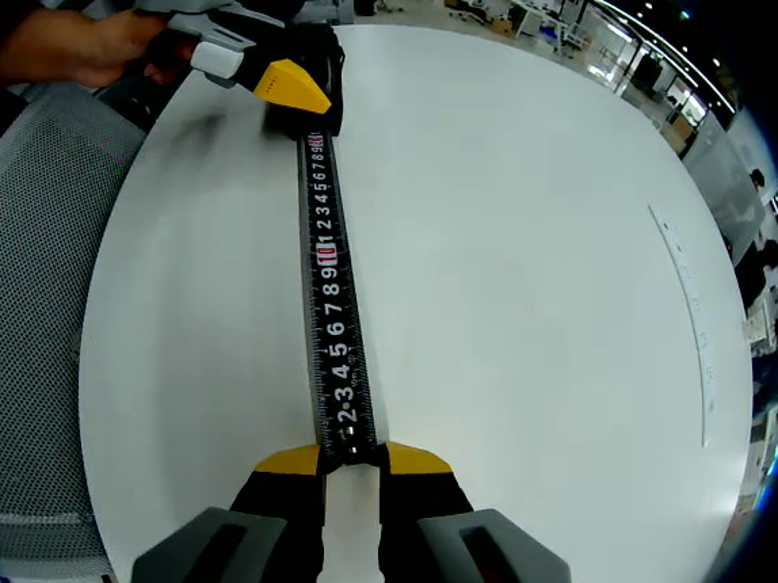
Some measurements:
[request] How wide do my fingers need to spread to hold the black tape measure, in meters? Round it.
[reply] 0.02 m
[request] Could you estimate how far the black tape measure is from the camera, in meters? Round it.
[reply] 0.11 m
